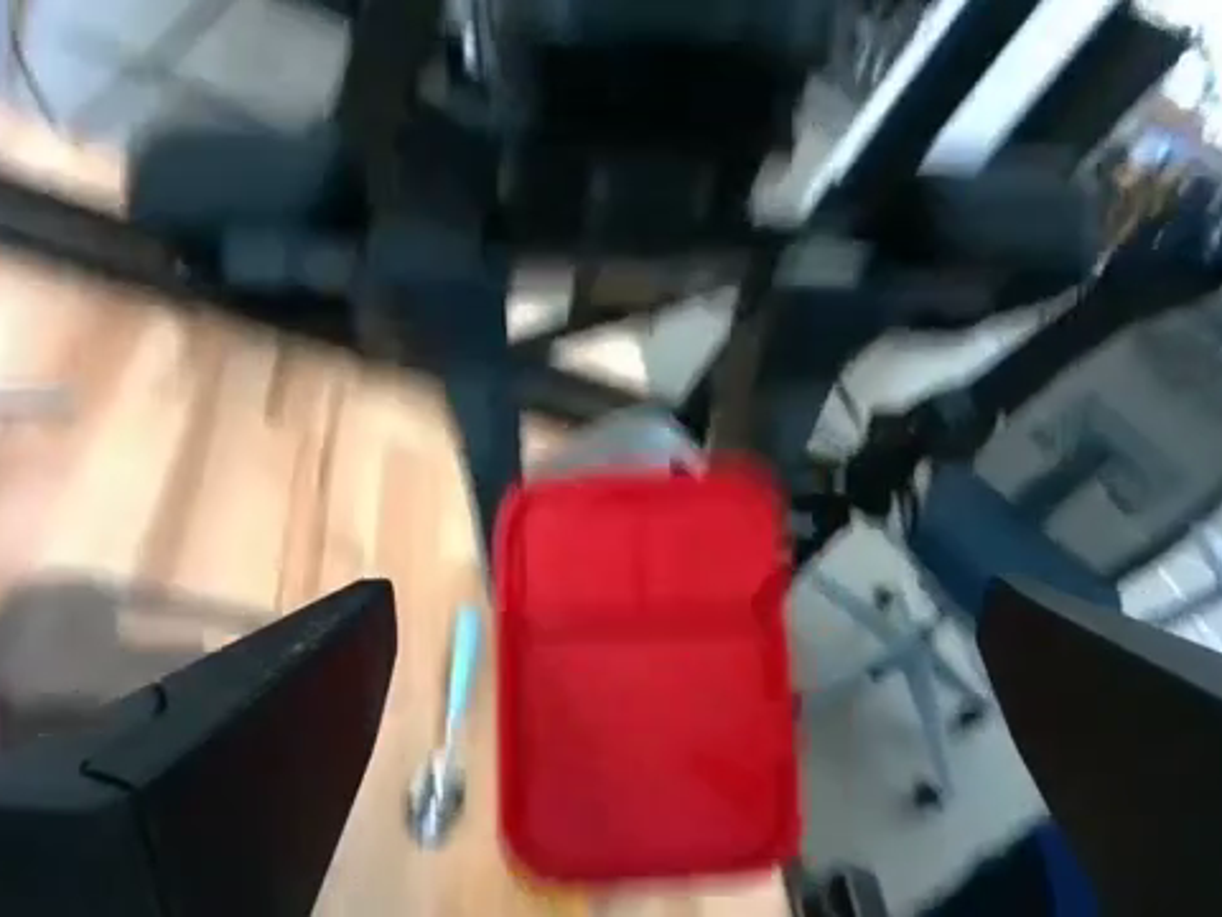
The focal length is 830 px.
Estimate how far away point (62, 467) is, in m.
0.477
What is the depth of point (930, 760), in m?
1.950
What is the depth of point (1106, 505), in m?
1.924
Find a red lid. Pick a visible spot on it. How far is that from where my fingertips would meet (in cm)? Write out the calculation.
Where the fingertips would meet: pixel (691, 610), depth: about 11.0 cm
Red lid: pixel (640, 668), depth: about 12.9 cm
Forward = object depth - fingertip depth = 12.9 - 11.0 = 1.9 cm
Right of the fingertips: about -0.6 cm
Down from the fingertips: about 1.2 cm
Distance = sqrt(forward^2 + right^2 + down^2) = sqrt(1.9^2 + (-0.6)^2 + 1.2^2) = 2.3 cm
